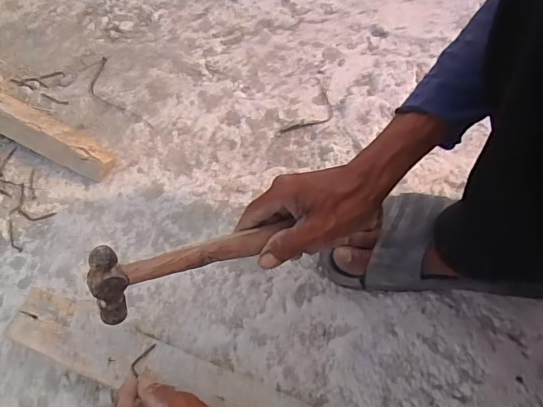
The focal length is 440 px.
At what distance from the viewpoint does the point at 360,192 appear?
0.394m

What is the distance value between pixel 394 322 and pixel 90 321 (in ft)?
1.031

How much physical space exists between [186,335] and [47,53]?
0.496m

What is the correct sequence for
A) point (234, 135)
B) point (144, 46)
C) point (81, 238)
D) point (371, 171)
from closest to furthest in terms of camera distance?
point (371, 171)
point (81, 238)
point (234, 135)
point (144, 46)

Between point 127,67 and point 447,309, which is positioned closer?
point 447,309

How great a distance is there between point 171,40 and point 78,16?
171 mm

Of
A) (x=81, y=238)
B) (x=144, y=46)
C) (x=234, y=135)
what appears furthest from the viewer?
(x=144, y=46)

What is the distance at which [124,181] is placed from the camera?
0.543m

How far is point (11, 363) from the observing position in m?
0.414

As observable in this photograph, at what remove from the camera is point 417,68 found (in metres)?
0.732

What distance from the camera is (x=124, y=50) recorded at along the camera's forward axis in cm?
67.0

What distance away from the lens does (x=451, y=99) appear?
40.0 cm

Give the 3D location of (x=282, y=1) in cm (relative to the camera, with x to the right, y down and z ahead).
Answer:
(1.3, -34.9, 77.6)

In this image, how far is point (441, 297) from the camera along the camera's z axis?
52.5 cm

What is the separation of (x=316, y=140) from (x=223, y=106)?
0.453 feet

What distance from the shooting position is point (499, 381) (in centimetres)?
49.1

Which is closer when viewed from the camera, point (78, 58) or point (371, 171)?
point (371, 171)

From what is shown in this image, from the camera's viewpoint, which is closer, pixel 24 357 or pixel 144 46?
pixel 24 357

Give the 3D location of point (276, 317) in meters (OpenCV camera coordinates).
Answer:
(0.002, 0.122, 0.481)

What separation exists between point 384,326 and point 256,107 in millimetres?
333

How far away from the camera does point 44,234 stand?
49.0 cm

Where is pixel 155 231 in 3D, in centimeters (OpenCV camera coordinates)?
(-14.0, 3.3, 51.5)

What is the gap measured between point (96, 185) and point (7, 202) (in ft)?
0.362
